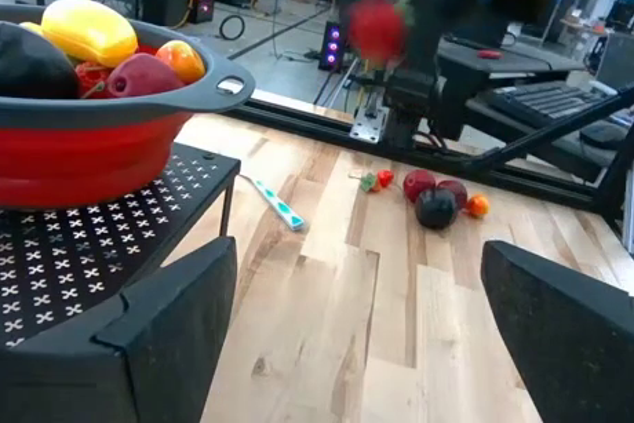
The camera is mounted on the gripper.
How far to the left or right of where the gripper is pointing is the red strawberry at (x=375, y=28)?

Right: 1.7 centimetres.

How far to the left or right of where the gripper is pointing is the red bowl at (x=28, y=134)?
(A) right: 13.4 centimetres
(B) left: 13.4 centimetres

B

How far to the left or right of where the gripper is pointing is the teal-handled knife at (x=276, y=203)?
(A) right: 5.6 centimetres
(B) left: 5.6 centimetres

B

To aim at the red strawberry at (x=375, y=28), must I shift up or down in what my camera sees?
(A) down
(B) up

B

How far does the TCP still need to travel forward to reach the level of the teal-handled knife at (x=276, y=203)?
(A) 16.5 centimetres
(B) 31.6 centimetres

B

